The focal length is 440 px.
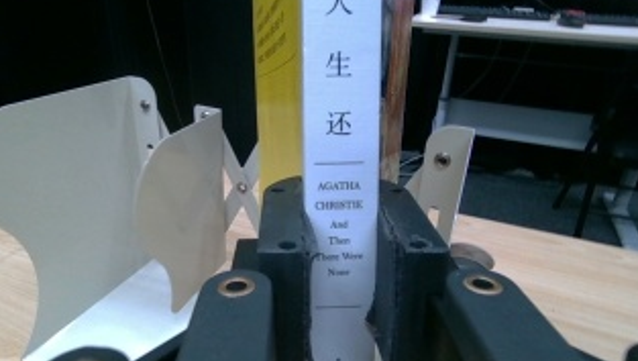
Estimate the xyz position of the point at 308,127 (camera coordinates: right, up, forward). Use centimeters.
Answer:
(-0.2, 1.0, 8.2)

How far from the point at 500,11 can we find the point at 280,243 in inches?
71.47

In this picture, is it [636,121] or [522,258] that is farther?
[636,121]

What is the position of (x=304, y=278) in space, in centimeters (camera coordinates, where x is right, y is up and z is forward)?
(-0.3, -1.7, 7.6)

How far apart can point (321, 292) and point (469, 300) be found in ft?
0.104

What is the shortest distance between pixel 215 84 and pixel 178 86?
15.5 centimetres

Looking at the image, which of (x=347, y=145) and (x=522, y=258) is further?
(x=522, y=258)

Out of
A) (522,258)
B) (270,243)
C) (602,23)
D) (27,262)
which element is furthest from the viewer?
(602,23)

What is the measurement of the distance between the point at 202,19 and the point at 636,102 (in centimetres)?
163.5

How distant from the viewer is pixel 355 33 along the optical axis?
7.9cm

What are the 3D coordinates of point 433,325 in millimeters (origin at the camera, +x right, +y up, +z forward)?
(19, -25, 77)

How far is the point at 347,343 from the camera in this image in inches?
3.60

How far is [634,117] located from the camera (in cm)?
161.1

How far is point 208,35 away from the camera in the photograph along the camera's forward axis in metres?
1.762

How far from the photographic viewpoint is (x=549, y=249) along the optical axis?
17.86 inches

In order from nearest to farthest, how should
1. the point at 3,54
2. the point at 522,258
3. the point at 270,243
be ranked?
the point at 270,243 < the point at 522,258 < the point at 3,54

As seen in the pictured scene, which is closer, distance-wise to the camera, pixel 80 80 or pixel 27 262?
pixel 27 262

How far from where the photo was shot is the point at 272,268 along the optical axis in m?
0.075

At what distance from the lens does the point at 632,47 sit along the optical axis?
1.291 meters

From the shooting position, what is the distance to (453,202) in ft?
0.915

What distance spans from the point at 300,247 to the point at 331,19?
40 millimetres

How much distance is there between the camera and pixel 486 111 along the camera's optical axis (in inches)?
73.41

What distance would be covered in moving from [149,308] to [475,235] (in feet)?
1.077
